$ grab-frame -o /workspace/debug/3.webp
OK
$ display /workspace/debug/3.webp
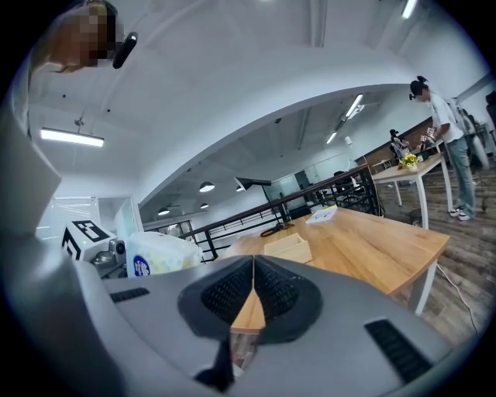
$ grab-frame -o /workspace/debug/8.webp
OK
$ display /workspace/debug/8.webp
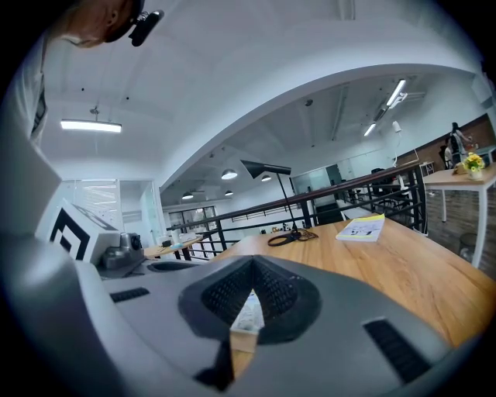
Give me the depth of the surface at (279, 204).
4.0 ft.

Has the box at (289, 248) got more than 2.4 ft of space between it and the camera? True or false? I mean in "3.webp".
False.

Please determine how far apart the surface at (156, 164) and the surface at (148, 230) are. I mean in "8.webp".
6.8 ft.

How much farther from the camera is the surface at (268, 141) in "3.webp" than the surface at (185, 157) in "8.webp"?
9.3 ft.

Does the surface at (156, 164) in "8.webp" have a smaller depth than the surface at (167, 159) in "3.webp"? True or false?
False.

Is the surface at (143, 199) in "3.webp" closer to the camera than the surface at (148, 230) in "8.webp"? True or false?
True.

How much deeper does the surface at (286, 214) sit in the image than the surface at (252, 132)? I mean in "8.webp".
6.8 ft.

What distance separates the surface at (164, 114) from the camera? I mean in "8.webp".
6.8 ft.

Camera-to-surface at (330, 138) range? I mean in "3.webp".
16.5 ft.

